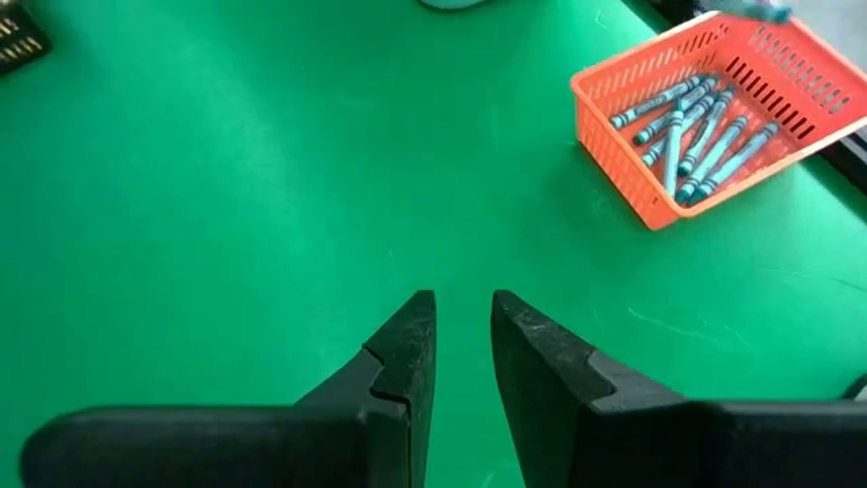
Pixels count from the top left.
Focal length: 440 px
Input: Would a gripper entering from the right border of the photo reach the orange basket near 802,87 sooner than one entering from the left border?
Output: Yes.
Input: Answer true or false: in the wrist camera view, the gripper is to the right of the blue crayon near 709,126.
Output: False.
